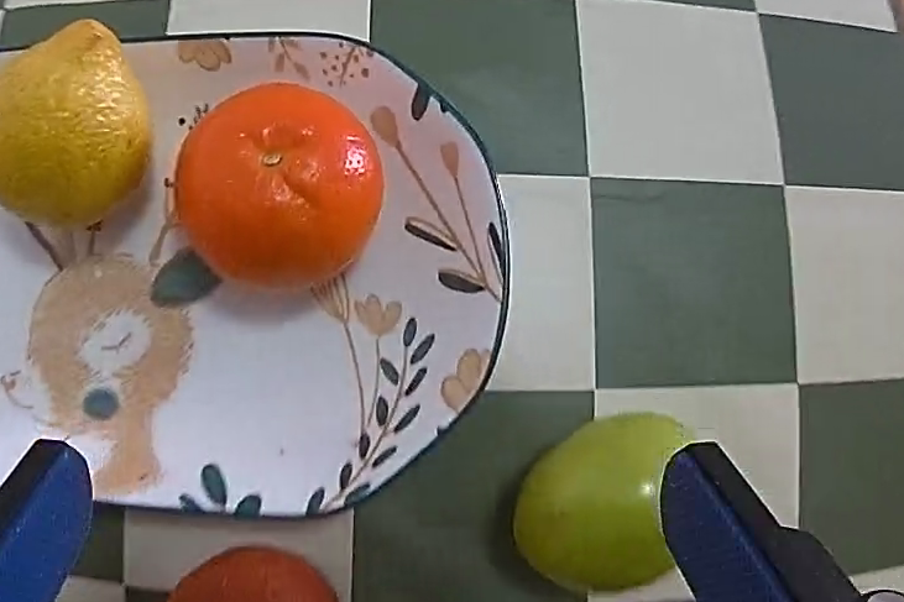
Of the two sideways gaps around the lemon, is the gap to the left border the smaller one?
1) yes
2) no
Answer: 1)
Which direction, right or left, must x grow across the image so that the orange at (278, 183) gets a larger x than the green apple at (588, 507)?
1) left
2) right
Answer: 1)
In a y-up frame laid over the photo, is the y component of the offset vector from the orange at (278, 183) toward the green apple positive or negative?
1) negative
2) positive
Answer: 1)
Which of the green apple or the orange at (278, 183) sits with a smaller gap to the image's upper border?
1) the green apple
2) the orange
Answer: 2)
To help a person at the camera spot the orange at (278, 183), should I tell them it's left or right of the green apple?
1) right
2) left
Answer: 2)
